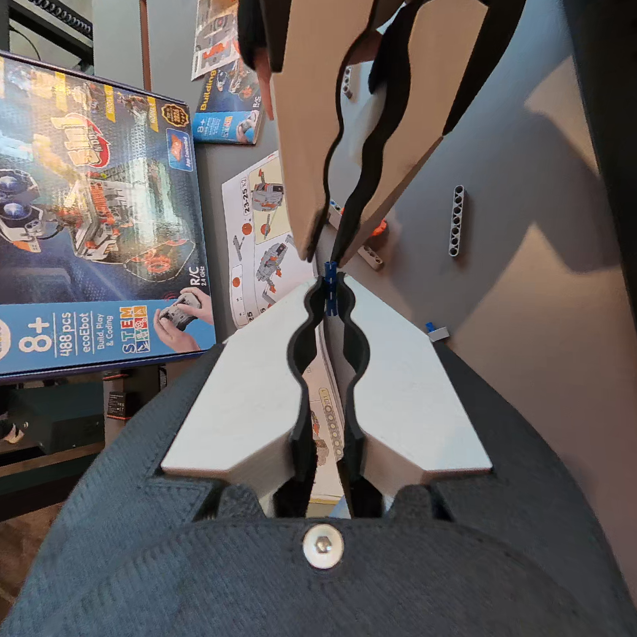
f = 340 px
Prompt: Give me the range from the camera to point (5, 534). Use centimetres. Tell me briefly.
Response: Point (5, 534) sits 294.3 centimetres from the camera.

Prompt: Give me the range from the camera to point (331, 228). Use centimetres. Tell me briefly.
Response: Point (331, 228) sits 33.1 centimetres from the camera.

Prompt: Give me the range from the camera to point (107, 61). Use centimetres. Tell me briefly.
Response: Point (107, 61) sits 61.5 centimetres from the camera.

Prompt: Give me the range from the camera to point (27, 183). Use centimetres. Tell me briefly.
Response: Point (27, 183) sits 33.1 centimetres from the camera.

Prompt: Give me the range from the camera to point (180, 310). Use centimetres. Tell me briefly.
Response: Point (180, 310) sits 37.8 centimetres from the camera.

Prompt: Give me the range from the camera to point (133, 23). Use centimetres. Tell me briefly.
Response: Point (133, 23) sits 56.6 centimetres from the camera.

